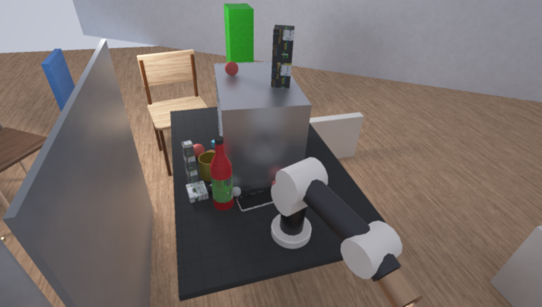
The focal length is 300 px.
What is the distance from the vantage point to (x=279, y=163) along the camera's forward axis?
1.179m

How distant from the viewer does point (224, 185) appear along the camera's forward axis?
3.466 ft

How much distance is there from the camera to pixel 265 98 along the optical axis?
42.54 inches

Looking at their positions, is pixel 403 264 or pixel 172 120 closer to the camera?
pixel 172 120

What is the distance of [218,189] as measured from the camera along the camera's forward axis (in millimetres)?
1066

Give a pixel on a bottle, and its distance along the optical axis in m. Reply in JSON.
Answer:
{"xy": [221, 177], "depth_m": 1.031}

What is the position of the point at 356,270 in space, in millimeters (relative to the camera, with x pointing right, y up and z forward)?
(221, -304, 773)

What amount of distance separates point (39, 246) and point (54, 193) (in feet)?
0.462

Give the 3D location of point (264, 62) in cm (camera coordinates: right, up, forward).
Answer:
(-3.1, 41.8, 137.7)

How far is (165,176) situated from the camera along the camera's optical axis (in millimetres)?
2398

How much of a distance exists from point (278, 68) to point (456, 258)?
169.1cm

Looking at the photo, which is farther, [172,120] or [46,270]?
[172,120]

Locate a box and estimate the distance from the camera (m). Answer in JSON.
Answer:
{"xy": [197, 191], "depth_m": 1.166}

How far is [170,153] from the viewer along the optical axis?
265.5cm

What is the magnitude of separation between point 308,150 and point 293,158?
0.999ft

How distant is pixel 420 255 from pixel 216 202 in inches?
57.73

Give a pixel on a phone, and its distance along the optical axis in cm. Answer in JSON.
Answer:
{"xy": [255, 200], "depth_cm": 116.5}

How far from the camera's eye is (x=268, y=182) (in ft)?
4.029

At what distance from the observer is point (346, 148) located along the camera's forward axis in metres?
2.638

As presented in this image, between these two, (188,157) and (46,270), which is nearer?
(46,270)
